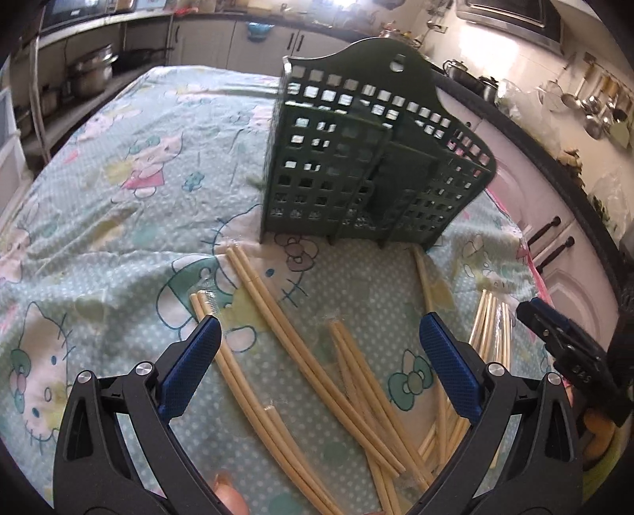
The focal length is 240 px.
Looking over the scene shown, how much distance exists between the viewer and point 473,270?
0.24 metres

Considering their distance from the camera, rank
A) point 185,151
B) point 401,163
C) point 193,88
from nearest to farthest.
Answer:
point 401,163, point 185,151, point 193,88

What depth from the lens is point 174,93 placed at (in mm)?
302

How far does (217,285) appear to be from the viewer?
14.9 centimetres

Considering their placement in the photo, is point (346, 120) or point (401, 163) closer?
point (346, 120)

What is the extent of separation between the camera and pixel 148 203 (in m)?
0.17

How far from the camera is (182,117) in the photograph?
25.8 centimetres

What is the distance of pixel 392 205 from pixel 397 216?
1.4 cm

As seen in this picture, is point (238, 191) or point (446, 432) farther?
point (238, 191)

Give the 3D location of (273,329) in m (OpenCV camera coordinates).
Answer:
(-0.026, 0.046, 0.143)

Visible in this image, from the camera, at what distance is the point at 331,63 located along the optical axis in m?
0.14

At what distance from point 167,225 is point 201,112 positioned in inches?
8.52

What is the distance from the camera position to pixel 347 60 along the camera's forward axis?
0.459ft

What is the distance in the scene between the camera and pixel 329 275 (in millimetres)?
180

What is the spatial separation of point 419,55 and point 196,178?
224 mm

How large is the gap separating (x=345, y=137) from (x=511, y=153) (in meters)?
0.60

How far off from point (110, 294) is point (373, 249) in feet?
0.68

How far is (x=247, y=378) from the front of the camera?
12.1 centimetres

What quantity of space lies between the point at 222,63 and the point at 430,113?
1632mm

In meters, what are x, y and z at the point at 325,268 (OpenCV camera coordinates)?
(0.006, 0.012, 0.183)

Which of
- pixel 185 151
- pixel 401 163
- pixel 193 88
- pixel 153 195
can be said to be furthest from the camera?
pixel 193 88

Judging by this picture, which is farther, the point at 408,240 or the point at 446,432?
the point at 408,240

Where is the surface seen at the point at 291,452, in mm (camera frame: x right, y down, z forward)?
(-13, 106, 98)
